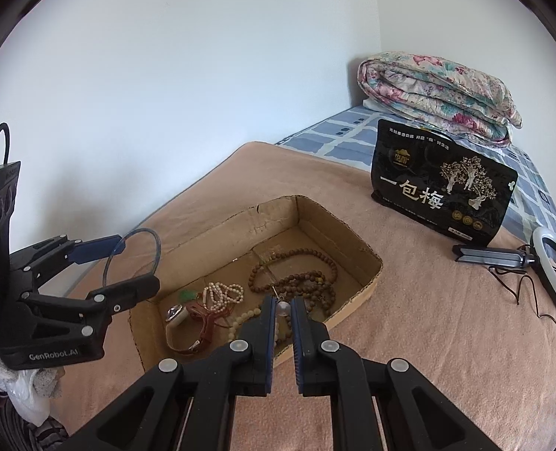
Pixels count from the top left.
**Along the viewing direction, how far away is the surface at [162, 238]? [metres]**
0.369 metres

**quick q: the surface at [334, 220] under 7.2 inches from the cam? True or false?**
False

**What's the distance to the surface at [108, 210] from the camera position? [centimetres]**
35.9 centimetres

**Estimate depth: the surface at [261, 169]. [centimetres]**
49.1 centimetres

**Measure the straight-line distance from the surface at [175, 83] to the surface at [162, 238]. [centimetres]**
31.0 centimetres

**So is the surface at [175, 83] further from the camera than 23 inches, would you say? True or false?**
False

